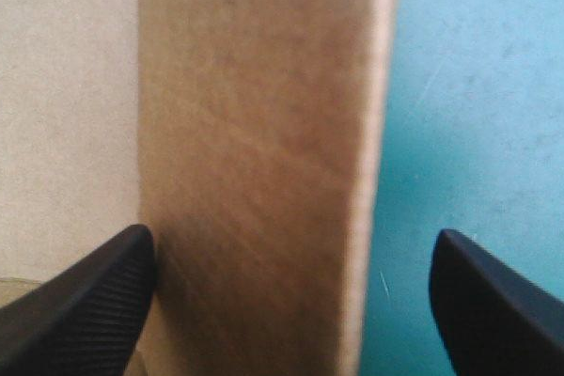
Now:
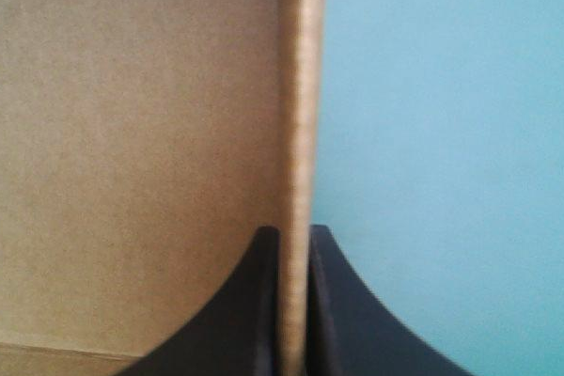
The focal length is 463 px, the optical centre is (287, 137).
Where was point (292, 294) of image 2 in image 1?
moved
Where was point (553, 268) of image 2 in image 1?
out of view
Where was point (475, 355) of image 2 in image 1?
out of view
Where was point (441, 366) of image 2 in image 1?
on the gripper
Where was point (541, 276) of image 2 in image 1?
out of view
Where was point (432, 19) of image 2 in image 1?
out of view
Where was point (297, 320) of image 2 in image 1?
moved
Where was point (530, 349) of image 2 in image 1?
out of view
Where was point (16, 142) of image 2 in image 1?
out of view
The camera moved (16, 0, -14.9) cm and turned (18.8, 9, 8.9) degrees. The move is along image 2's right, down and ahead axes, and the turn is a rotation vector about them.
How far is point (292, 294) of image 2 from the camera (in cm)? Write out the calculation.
Same point in image 1: it moved, so can't triangulate
Estimated depth: about 9.1 cm
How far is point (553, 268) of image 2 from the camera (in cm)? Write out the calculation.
Same point in image 1: out of view, so can't triangulate
Estimated depth: about 31.6 cm
